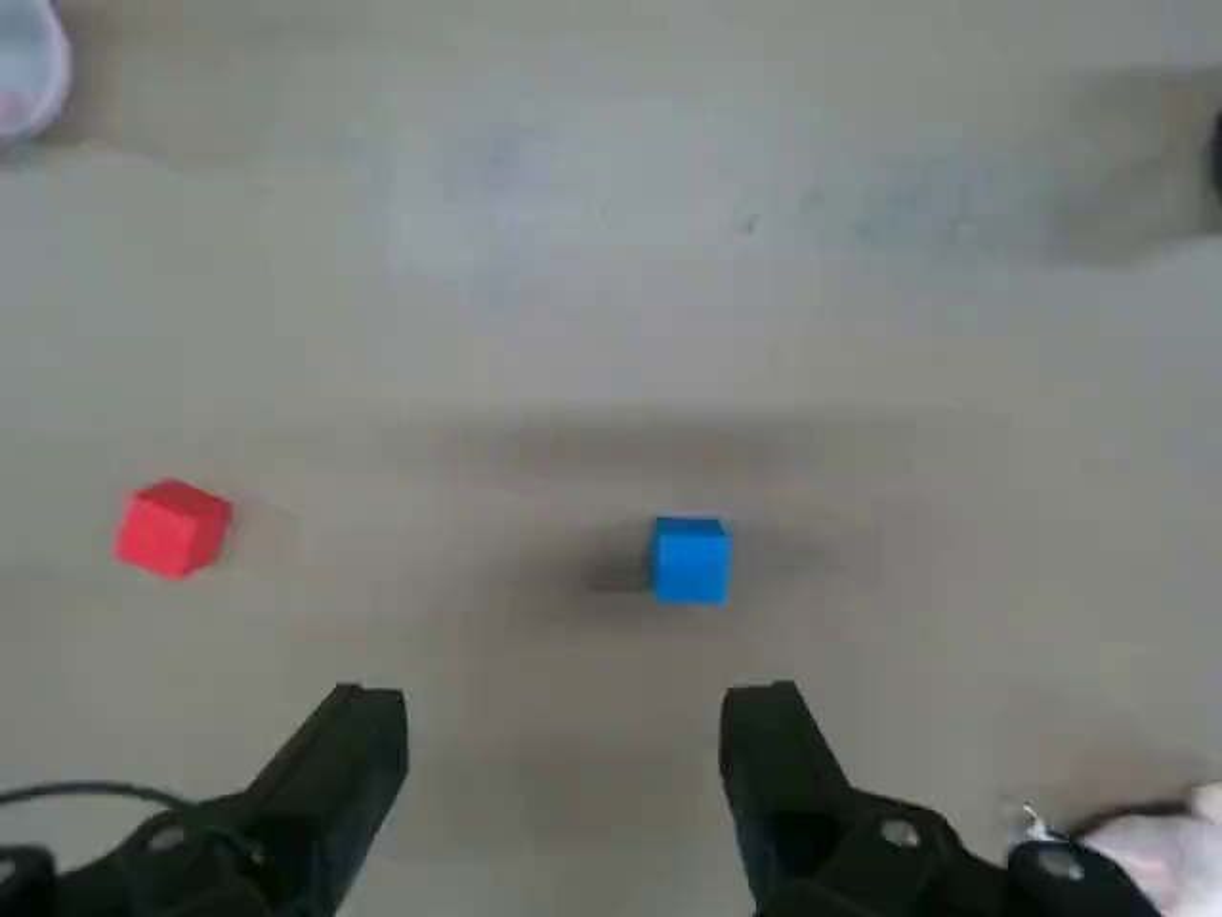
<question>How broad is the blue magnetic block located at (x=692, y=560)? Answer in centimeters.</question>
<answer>Around 3.9cm, I'd say.</answer>
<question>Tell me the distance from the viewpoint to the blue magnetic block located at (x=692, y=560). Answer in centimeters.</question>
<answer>The blue magnetic block located at (x=692, y=560) sits about 37.0cm away.</answer>
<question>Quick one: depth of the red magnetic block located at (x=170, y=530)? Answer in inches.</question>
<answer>14.2in or so.</answer>
